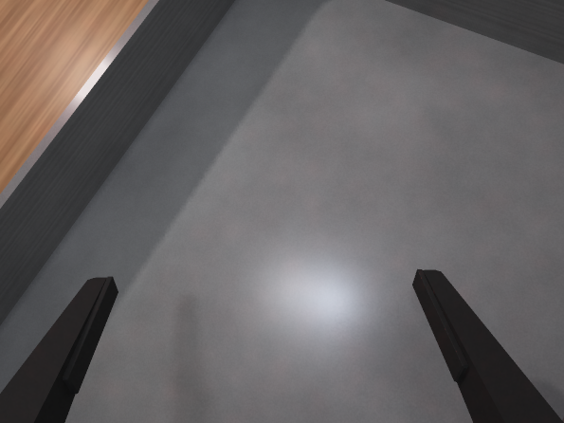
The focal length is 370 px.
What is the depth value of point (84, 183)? 20.2 centimetres from the camera.
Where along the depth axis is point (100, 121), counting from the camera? Roughly 19.1 centimetres.
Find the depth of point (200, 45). Close to 22.8 centimetres.
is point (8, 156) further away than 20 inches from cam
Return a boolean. False
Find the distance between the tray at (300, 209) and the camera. Somewhere near 19.3 centimetres.
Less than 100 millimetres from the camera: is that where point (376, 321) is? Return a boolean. False
